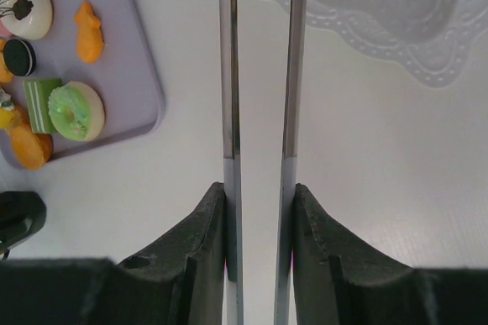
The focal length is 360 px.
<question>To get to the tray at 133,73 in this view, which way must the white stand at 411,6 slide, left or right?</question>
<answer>left</answer>
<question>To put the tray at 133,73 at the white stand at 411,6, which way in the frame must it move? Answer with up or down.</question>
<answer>up</answer>
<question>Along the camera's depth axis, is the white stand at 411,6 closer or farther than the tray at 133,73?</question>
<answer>closer</answer>
